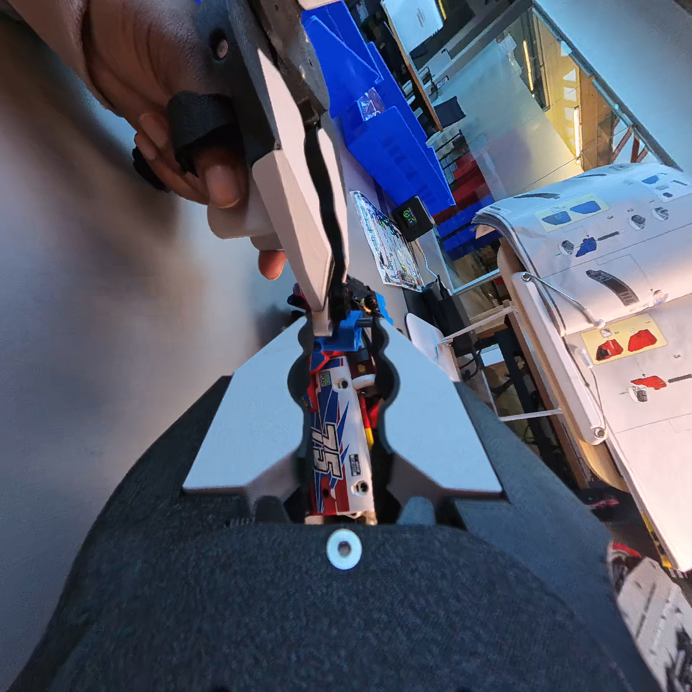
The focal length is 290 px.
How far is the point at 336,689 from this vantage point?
0.120ft

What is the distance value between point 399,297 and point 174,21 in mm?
384

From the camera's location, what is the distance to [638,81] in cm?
317.5

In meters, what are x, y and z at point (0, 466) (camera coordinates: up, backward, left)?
(-0.042, -0.102, 0.121)

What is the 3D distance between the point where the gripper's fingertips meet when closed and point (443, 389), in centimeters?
7.5

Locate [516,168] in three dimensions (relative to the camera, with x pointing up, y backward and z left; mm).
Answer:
(2409, -3933, -2312)

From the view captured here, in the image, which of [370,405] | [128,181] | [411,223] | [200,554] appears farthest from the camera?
[411,223]

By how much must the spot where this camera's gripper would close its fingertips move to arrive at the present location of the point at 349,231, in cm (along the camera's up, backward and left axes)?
(14.7, -25.7, -0.5)

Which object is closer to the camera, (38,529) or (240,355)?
(38,529)

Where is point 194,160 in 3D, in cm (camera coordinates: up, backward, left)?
(8.2, -12.8, 6.7)

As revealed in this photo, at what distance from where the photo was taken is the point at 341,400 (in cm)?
19.3

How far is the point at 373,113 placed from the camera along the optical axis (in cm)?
59.4

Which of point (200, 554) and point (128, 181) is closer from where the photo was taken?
point (200, 554)

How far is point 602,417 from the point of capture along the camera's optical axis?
312 mm

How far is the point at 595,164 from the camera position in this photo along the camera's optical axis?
354.2 cm

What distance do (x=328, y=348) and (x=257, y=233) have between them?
0.065 metres

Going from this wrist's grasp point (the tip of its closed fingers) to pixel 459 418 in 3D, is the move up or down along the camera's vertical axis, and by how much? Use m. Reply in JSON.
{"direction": "down", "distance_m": 0.034}

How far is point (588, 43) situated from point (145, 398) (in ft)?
19.467

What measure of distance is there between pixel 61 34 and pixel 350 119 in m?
0.504

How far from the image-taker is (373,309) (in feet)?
0.827

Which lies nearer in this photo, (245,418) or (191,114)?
(245,418)

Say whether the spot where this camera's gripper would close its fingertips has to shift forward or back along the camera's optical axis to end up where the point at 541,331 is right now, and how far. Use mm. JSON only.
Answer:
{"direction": "forward", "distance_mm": 196}

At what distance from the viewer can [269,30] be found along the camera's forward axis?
0.119 metres

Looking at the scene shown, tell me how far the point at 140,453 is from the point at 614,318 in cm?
44.7

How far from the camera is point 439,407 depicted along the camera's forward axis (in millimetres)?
82

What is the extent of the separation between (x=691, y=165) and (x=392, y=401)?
4.618 m

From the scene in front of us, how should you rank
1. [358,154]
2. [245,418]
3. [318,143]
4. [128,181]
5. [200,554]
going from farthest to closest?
[358,154] > [128,181] > [318,143] > [245,418] > [200,554]
